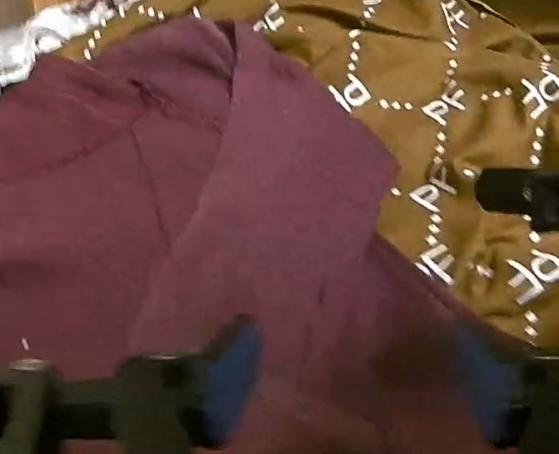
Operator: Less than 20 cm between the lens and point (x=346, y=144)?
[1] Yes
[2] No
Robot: [2]
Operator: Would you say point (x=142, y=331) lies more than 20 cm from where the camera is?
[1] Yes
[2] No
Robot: [1]
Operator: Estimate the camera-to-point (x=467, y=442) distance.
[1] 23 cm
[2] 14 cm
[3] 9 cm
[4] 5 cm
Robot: [1]
